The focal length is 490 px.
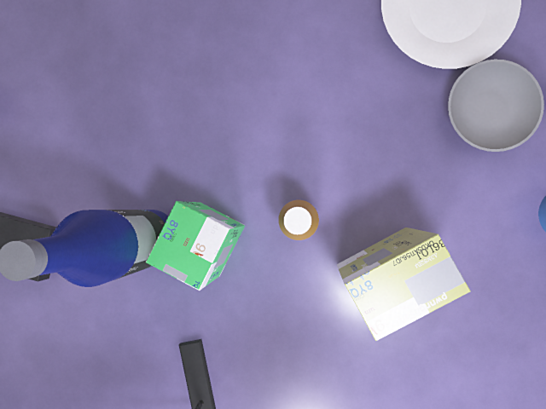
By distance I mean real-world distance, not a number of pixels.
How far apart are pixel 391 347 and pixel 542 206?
0.261m

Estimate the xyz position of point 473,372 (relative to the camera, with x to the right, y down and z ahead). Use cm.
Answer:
(25.8, 21.6, 62.6)

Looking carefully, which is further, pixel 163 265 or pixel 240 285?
pixel 240 285

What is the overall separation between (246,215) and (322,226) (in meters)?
0.103

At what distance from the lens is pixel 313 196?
646 mm

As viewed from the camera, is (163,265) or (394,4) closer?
(163,265)

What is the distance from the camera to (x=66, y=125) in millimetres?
675

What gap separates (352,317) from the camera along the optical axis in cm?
64.0

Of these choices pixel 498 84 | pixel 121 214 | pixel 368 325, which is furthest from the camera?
pixel 498 84

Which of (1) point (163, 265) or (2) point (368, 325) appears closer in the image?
(2) point (368, 325)

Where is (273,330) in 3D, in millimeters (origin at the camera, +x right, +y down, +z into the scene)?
(1, 167, 649)

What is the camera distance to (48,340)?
2.214ft

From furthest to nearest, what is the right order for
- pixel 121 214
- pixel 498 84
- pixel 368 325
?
pixel 498 84 → pixel 121 214 → pixel 368 325

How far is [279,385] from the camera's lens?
64.7 centimetres

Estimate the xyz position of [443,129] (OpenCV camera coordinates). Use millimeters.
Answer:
(221, -98, 632)

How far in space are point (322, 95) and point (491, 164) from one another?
0.772 ft

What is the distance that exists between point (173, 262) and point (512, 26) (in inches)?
19.88

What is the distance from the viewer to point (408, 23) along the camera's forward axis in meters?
0.630

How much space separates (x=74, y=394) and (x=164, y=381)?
128 mm

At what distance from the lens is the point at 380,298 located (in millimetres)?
472

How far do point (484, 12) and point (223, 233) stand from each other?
0.437 metres

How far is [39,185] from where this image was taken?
0.678m

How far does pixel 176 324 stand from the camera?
2.165 feet
